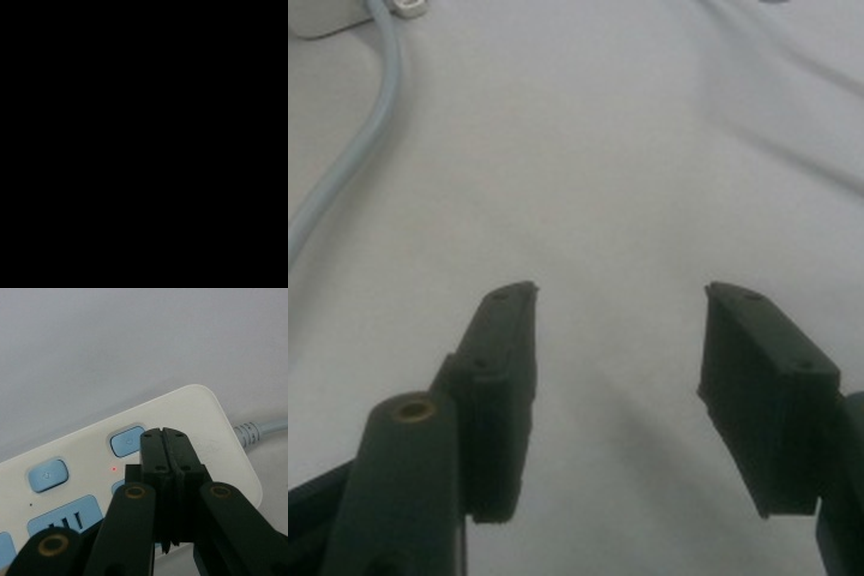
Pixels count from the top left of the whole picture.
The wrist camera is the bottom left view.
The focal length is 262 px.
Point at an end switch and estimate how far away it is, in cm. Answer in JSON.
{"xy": [127, 441], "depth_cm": 12.8}
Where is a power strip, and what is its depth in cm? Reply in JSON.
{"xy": [66, 468], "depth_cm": 12.5}
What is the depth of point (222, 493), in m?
0.07
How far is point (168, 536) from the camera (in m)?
0.08
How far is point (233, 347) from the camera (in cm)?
17.2
